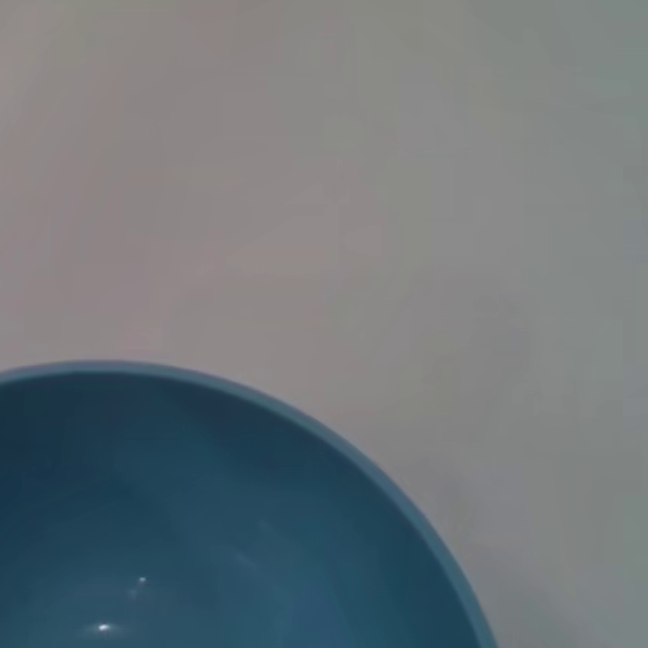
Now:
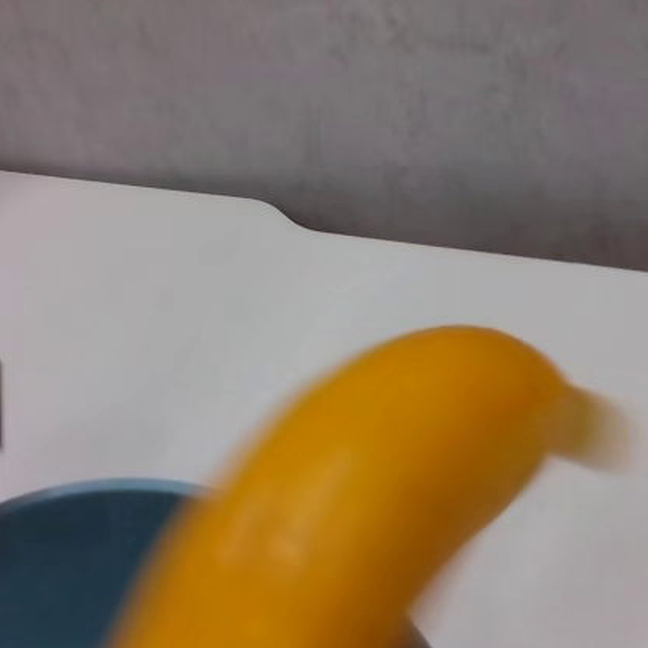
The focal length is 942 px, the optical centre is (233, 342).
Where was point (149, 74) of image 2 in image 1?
out of view
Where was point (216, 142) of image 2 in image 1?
out of view
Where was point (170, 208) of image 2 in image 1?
out of view
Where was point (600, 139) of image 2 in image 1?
out of view
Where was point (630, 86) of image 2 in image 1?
out of view
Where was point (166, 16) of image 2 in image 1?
out of view
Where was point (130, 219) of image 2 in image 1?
out of view
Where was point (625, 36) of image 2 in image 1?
out of view
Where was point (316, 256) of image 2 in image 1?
out of view
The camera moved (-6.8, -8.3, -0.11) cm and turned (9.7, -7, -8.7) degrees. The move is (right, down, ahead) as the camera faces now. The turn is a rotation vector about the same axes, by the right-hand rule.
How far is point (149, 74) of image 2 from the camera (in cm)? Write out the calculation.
In image 1: out of view, so can't triangulate
Estimated depth ≈ 61.5 cm
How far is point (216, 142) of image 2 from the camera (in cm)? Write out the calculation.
In image 1: out of view, so can't triangulate
Estimated depth ≈ 62.6 cm
